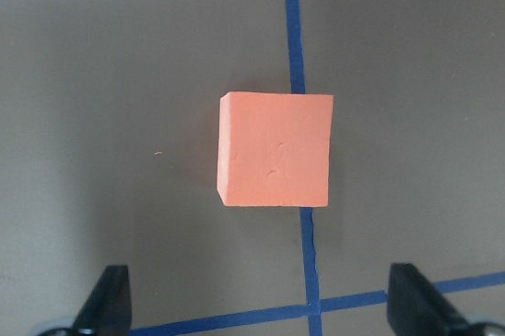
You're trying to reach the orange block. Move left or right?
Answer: right
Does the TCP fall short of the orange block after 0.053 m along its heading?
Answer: Yes.
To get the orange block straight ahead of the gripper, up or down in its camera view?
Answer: up
